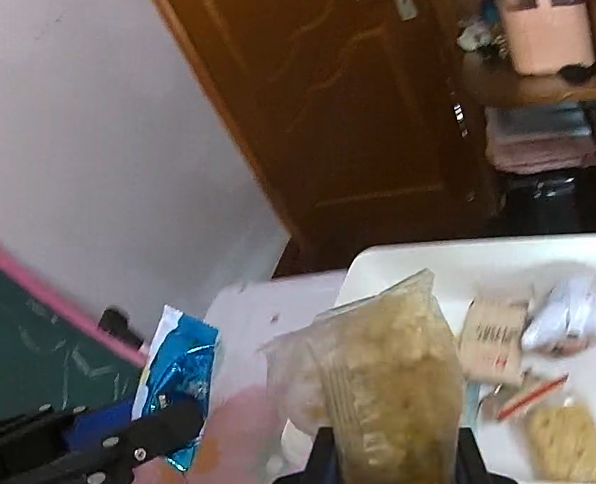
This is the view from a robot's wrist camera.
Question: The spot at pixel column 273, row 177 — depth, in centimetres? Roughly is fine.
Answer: 177 cm

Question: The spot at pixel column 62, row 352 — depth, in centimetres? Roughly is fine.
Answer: 72 cm

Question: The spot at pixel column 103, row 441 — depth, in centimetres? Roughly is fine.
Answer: 14 cm

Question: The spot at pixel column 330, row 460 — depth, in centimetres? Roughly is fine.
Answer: 10 cm

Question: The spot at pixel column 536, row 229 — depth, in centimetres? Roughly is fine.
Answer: 108 cm

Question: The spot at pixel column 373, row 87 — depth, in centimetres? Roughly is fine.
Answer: 134 cm

